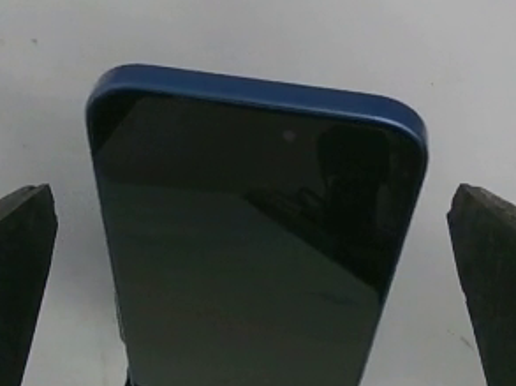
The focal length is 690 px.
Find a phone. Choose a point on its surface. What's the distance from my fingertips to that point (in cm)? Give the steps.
Where the fingertips would meet: pixel (250, 207), depth ≈ 14.9 cm
Phone: pixel (258, 198), depth ≈ 15.0 cm
Ahead = object depth − fingertip depth = 15.0 − 14.9 = 0.1 cm
Right of the fingertips ≈ 0.2 cm
Down from the fingertips ≈ -0.2 cm
Distance = √(ahead² + right² + down²) = √(0.1² + 0.2² + (-0.2)²) = 0.3 cm
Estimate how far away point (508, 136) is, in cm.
29.6
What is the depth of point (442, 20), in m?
0.304
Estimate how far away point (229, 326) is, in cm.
18.8
